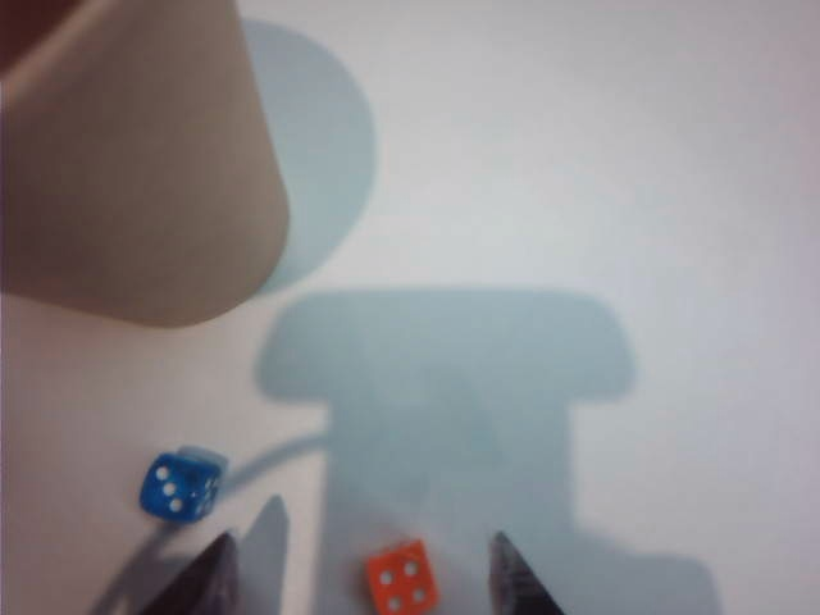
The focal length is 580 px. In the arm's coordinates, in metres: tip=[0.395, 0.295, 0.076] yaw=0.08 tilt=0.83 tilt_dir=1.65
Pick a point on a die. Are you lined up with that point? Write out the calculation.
Die: at (401, 579)
Going straight down, the gripper lands at: (377, 517)
Offset right in the image ≈ 0.006 m
Offset up in the image ≈ -0.011 m
Image right, in the arm's axes = (cos(yaw), sin(yaw)) = (cos(0.08), sin(0.08)) = (0.997, 0.080)
Image up, in the arm's axes = (-sin(yaw), cos(yaw)) = (-0.080, 0.997)
Move = offset right × image right + offset up × image up = 0.006 × (0.997, 0.080) + (-0.011) × (-0.080, 0.997) = (0.007, -0.010) m
Goal = tip + move = (0.395, 0.295) + (0.007, -0.010) = (0.402, 0.285) m
Distance to move = √(0.007² + (-0.010)²) = 0.012 m
Lined up (within 0.02 m)? 0.012 < 0.02, so yes
